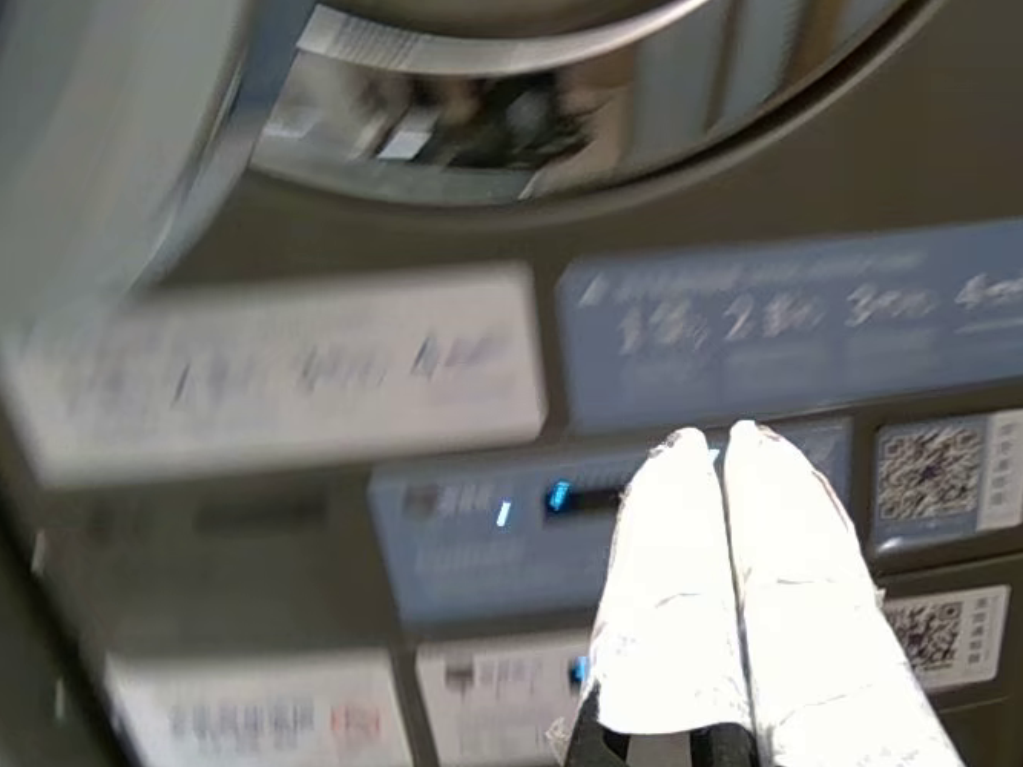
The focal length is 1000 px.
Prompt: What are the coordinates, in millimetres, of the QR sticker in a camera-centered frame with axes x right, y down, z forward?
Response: [175, -25, 606]

